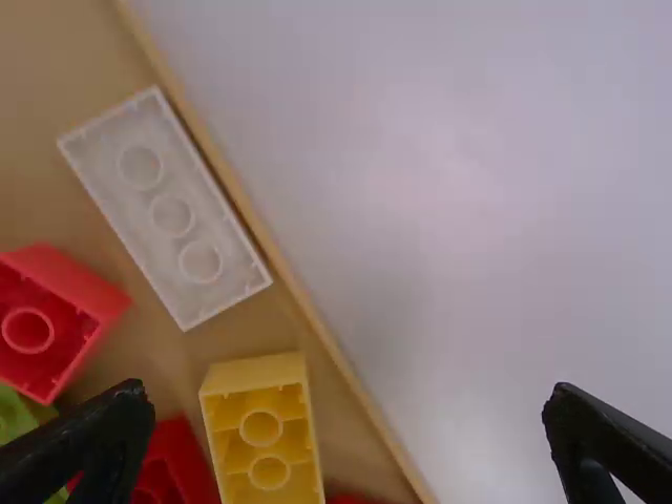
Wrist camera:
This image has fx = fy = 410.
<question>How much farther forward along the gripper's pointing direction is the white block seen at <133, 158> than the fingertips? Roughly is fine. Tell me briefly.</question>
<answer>5 centimetres along the approach axis.</answer>
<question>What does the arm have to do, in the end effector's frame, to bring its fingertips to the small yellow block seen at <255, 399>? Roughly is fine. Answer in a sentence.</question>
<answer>It's 3 centimetres left, 2 centimetres down and 2 centimetres forward in the gripper's frame.</answer>
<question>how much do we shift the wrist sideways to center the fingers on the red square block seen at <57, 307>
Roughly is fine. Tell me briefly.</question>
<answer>Around 8 centimetres left.</answer>
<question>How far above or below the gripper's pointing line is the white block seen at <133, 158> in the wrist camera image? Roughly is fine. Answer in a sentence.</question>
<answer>It's 5 centimetres up.</answer>
